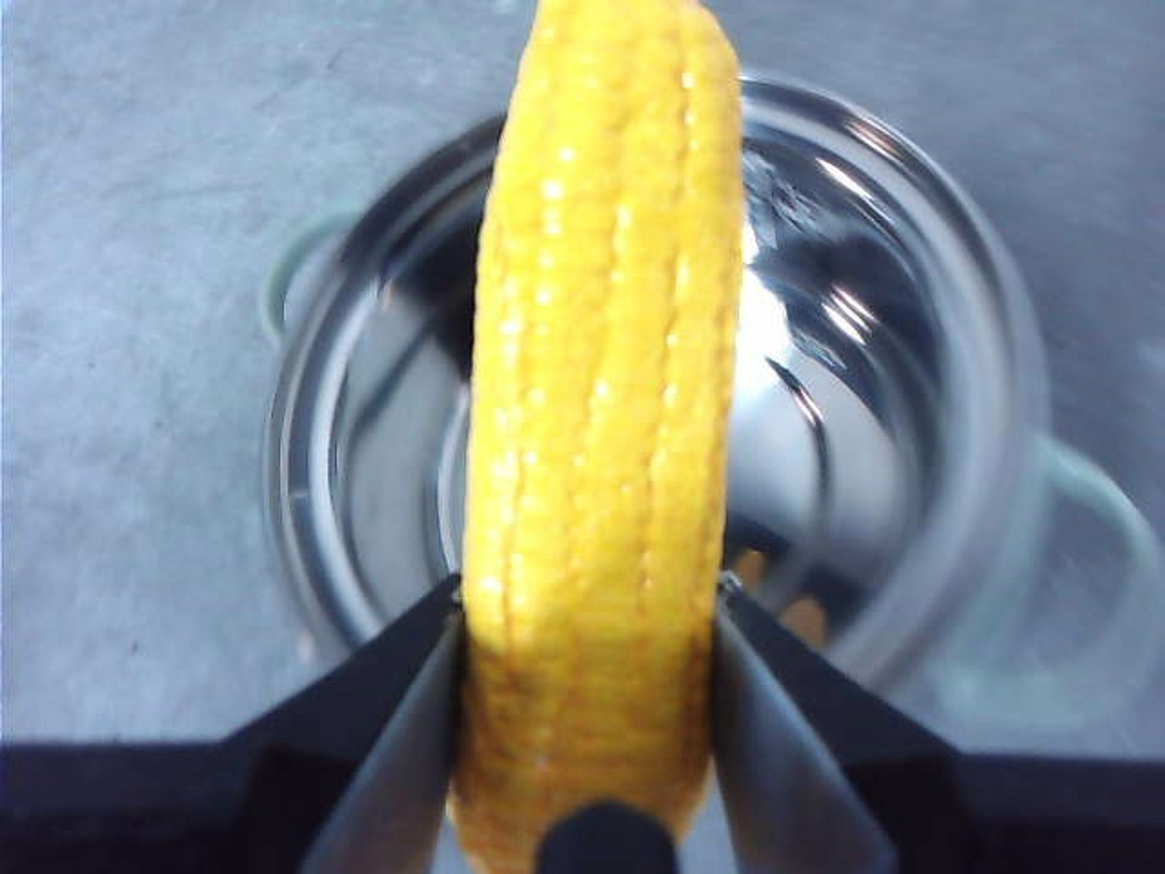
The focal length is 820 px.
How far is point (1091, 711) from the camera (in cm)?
30.4
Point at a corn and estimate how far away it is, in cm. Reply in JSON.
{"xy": [601, 421], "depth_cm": 10.4}
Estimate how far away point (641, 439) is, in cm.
10.4
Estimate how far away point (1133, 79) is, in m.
0.391
